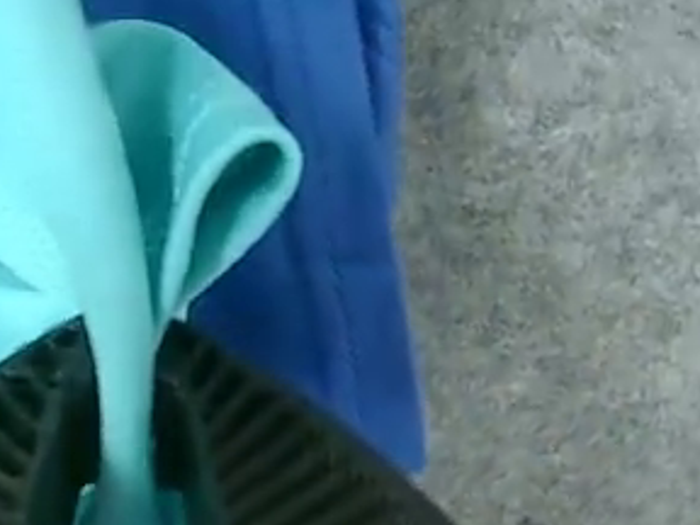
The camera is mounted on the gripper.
Find the depth of the point at (577, 110).
~238 millimetres
The point at (108, 446) from the point at (42, 76), distance?
~45 millimetres
Please tell me the depth of the point at (108, 446) as seen from the camera.
~127 millimetres
